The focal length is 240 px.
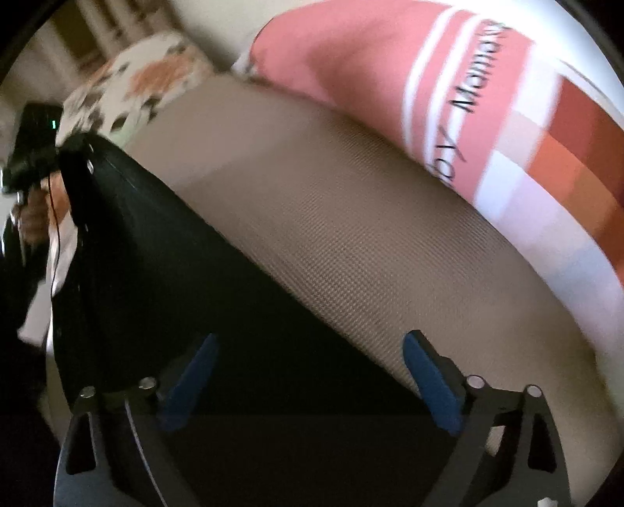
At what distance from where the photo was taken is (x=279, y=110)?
27.8 cm

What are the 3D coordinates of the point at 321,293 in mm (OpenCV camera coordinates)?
(8, 21, 178)

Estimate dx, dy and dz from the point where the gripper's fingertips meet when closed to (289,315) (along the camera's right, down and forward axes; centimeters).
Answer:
(-1.7, 0.0, 4.6)

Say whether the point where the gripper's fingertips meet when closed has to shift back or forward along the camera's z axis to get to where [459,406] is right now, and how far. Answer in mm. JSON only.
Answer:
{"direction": "back", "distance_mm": 76}

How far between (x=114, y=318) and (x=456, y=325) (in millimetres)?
327

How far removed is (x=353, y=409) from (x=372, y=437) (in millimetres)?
26

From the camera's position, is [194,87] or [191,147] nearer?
[191,147]

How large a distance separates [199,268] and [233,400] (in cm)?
11.8

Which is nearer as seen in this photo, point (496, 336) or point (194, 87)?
point (496, 336)

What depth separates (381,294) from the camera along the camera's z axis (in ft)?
0.56

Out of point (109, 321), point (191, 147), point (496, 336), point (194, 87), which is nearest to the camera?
point (496, 336)

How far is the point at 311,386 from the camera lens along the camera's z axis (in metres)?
0.15

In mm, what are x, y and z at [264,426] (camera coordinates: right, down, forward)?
(-34, 117, 145)

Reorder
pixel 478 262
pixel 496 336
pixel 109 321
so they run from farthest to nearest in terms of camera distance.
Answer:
1. pixel 109 321
2. pixel 478 262
3. pixel 496 336

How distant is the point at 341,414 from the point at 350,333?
0.193 ft

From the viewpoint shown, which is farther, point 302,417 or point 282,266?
point 282,266

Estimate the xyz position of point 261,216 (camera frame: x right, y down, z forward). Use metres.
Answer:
(-0.045, -0.045, 0.214)

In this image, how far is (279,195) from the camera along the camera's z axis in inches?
8.64

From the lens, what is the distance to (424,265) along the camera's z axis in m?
0.17

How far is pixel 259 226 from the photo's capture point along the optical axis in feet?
0.69

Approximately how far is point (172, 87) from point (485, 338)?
2.386 feet

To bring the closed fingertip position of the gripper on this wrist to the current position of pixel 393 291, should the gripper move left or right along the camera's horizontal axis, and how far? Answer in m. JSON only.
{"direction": "right", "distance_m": 0.059}

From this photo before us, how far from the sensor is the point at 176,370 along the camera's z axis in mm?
71

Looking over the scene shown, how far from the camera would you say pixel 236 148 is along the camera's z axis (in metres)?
0.26

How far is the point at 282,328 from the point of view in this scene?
6.76 inches

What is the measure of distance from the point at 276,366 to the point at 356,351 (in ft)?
0.19

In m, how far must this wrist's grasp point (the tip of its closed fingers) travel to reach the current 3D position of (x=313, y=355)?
0.04
